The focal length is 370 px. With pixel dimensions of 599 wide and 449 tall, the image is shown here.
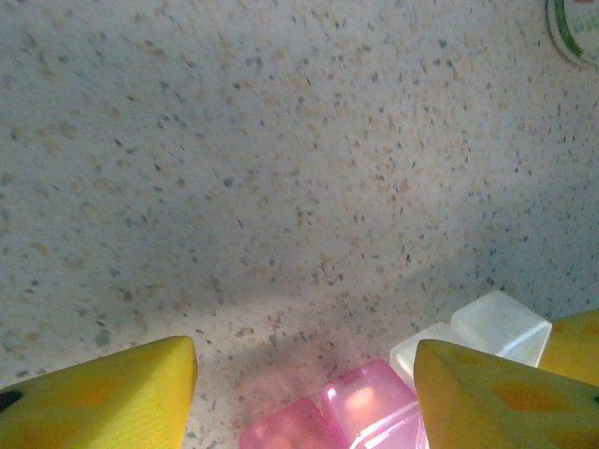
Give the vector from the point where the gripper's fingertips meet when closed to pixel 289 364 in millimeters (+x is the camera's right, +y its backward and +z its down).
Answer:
(-5, -38, 16)

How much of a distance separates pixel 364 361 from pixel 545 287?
3.93 inches

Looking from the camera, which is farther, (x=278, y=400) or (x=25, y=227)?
(x=278, y=400)

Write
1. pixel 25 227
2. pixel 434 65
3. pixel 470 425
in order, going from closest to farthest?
pixel 470 425 → pixel 25 227 → pixel 434 65

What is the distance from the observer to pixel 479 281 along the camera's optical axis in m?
0.159

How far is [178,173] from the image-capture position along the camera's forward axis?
0.392 feet

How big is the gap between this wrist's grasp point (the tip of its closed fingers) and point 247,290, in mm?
40

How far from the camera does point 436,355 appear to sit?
79mm

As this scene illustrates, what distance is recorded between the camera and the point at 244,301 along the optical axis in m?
0.126

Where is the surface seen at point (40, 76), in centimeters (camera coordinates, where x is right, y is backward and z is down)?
(-7.7, -10.7, -4.4)

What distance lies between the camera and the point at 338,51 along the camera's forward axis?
139 millimetres

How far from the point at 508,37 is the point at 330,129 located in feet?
0.339

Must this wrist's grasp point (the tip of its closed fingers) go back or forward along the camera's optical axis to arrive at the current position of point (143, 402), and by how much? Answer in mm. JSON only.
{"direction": "back", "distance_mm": 28}

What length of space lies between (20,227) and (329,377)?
0.370ft

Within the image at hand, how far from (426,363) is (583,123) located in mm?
172

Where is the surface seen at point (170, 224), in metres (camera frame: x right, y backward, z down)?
(-0.042, -0.119, 0.000)

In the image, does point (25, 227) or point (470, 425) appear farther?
point (25, 227)

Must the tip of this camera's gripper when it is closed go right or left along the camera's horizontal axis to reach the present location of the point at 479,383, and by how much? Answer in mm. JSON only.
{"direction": "right", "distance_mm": 32}

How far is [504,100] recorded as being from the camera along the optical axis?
6.51 inches

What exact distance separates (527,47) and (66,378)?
21.5 cm

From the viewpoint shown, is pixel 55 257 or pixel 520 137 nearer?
pixel 55 257

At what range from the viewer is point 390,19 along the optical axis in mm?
147

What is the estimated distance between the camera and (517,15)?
0.169 m

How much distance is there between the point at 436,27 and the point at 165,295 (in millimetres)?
152

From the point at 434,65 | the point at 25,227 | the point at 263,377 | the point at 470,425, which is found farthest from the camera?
the point at 434,65

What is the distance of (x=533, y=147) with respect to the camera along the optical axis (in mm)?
171

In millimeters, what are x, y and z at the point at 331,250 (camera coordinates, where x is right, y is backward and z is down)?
(12, -137, 10)
